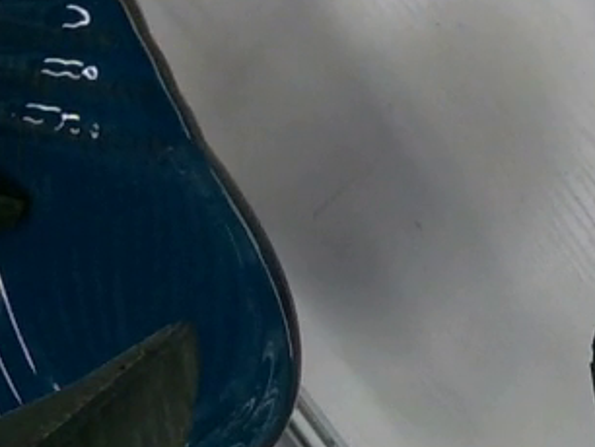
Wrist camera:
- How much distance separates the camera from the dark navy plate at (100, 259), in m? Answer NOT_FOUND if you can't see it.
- approx. 0.255 metres
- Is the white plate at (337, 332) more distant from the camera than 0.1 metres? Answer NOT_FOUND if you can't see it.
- NOT_FOUND
